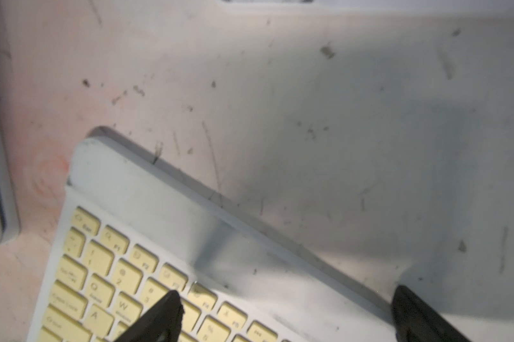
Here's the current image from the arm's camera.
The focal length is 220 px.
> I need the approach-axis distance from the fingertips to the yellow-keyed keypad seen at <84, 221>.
2.6cm more.
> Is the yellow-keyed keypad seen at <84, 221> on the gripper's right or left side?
The yellow-keyed keypad seen at <84, 221>? left.
